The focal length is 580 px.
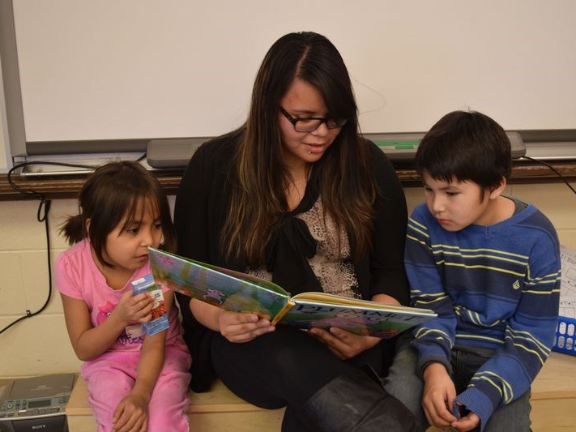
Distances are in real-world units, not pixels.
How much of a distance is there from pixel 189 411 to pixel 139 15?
1024mm

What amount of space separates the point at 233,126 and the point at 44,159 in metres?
0.54

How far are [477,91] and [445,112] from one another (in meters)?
0.11

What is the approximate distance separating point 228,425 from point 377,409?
0.47 metres

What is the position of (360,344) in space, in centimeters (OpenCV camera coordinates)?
(16, 29, 130)

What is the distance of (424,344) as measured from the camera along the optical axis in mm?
1282

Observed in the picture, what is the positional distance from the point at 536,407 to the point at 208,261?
0.90m

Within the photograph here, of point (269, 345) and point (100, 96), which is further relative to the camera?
point (100, 96)

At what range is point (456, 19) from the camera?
1.66 m

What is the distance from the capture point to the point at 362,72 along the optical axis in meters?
1.66

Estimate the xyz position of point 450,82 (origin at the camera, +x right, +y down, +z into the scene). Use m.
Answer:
(0.48, -0.39, 1.70)

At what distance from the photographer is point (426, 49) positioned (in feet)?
5.47

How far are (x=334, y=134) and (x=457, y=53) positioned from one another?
25.7 inches

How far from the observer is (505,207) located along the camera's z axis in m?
1.31

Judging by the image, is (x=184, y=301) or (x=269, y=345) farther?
(x=184, y=301)

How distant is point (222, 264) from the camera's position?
4.48ft

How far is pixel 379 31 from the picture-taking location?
1638mm

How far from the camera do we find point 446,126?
4.01ft

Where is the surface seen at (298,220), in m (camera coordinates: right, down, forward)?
(0.02, 0.01, 1.32)

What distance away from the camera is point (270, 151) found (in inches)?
51.1

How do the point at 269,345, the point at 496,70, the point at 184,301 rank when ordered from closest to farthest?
the point at 269,345 < the point at 184,301 < the point at 496,70

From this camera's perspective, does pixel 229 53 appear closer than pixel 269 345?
No

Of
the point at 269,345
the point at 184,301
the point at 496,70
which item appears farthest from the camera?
the point at 496,70
